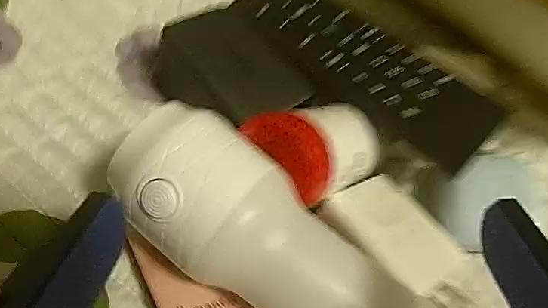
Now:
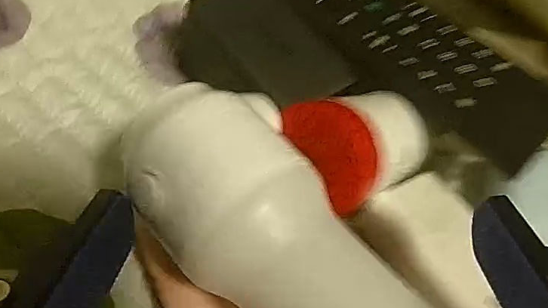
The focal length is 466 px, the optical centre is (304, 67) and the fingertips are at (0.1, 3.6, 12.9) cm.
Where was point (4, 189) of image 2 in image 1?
[4, 193]
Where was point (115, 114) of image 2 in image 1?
[100, 128]
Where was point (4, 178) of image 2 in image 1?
[4, 183]
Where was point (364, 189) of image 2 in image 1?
[318, 190]
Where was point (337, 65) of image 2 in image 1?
[300, 83]
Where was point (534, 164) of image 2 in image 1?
[472, 167]
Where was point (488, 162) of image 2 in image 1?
[437, 167]
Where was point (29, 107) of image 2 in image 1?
[24, 121]
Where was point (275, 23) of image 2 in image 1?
[244, 47]
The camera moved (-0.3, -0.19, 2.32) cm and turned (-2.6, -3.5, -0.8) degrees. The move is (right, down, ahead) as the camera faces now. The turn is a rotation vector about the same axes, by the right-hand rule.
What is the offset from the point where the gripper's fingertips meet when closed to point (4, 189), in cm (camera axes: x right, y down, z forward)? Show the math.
Same point in image 1: (4, 193)
Lens distortion: too large to triangulate
Depth ~ 13.1 cm
Right of the camera ~ -10.3 cm
Down from the camera ~ 4.2 cm
From the fingertips = (right, down, depth) - fingertips = (-10.3, 4.2, 13.1) - (0.1, 3.6, 12.9) = (-10.4, 0.6, 0.2) cm
Is that point where the fingertips would close? no
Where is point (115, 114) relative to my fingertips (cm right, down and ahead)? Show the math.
Same point in image 1: (100, 128)
Lens distortion: too large to triangulate
Depth ~ 16.9 cm
Right of the camera ~ -7.3 cm
Down from the camera ~ 1.8 cm
From the fingertips = (right, down, depth) - fingertips = (-7.3, 1.8, 16.9) - (0.1, 3.6, 12.9) = (-7.4, -1.8, 4.0) cm
Is that point where the fingertips would close? no
